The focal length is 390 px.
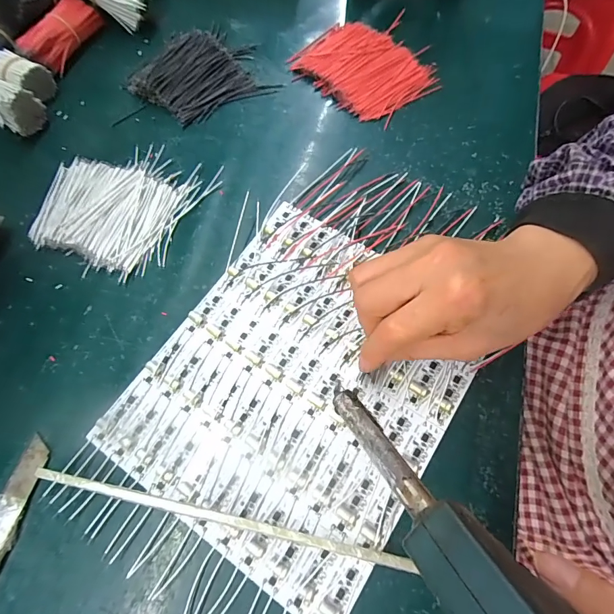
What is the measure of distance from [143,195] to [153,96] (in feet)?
0.395

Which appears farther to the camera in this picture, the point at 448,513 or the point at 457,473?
the point at 457,473

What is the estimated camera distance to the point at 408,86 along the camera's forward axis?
14.75 inches

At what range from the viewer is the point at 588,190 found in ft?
0.779

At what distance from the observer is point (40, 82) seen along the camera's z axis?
14.66 inches

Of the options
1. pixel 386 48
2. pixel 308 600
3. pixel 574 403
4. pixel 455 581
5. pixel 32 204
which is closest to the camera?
pixel 455 581

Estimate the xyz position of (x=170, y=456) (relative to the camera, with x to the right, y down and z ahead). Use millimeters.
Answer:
(-90, 98, 255)

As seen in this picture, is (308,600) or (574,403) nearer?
(308,600)

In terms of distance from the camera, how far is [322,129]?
14.31 inches

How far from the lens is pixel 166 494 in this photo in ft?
0.800

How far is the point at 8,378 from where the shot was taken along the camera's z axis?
27.9cm

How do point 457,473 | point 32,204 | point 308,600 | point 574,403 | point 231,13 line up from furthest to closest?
point 231,13, point 32,204, point 574,403, point 457,473, point 308,600

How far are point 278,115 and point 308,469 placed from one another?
315 mm

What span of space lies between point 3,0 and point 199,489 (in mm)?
474

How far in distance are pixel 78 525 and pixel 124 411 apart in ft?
0.230

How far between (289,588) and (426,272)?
19.6cm

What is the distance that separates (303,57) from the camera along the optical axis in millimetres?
389

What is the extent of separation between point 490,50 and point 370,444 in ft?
1.353

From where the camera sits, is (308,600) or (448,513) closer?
(448,513)

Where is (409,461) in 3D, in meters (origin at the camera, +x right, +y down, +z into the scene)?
(0.066, 0.100, 0.251)

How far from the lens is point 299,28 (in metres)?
0.418

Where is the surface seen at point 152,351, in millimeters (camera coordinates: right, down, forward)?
(-113, 33, 286)

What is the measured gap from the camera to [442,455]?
0.252 metres
